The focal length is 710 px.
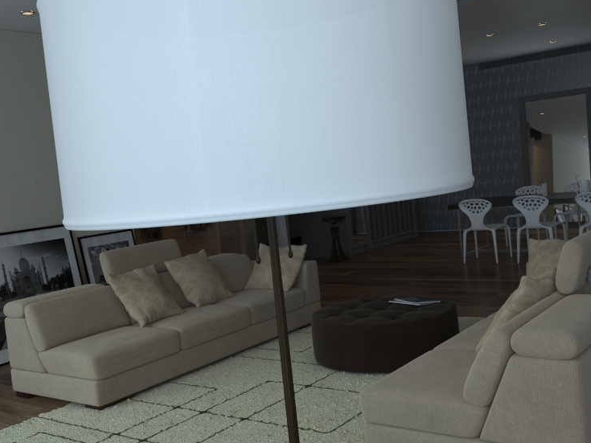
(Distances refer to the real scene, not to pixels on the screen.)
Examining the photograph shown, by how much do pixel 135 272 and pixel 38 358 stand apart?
40.3 inches

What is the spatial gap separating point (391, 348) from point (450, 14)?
3833mm

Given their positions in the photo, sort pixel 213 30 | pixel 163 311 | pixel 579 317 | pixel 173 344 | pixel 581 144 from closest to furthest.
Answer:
pixel 213 30
pixel 579 317
pixel 173 344
pixel 163 311
pixel 581 144

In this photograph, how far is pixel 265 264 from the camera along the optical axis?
6452mm

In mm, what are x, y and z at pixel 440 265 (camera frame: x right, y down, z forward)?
(1879, 574, 9343)

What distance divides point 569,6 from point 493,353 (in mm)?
6740

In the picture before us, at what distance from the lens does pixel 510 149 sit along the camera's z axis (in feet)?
41.7

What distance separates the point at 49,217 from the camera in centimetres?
680

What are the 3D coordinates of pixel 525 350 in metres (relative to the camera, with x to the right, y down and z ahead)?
(0.90, 0.51, 2.84)

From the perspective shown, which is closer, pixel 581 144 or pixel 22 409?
pixel 22 409

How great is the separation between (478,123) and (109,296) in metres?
9.27

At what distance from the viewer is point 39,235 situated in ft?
21.9

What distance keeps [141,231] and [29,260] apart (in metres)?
3.71

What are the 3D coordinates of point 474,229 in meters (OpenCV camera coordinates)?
(2.29, 0.10, 9.23)

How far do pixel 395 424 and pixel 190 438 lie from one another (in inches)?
49.3

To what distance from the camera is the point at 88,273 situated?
7038 mm

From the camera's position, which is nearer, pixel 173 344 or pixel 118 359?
pixel 118 359

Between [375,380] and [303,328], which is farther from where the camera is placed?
[303,328]

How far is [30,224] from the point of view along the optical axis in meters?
6.64

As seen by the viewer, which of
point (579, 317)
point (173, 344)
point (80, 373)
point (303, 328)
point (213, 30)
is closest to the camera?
point (213, 30)

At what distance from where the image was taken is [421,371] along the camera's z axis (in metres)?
3.46

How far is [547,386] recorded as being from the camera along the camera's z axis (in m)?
2.80

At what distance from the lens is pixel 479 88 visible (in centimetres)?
1290
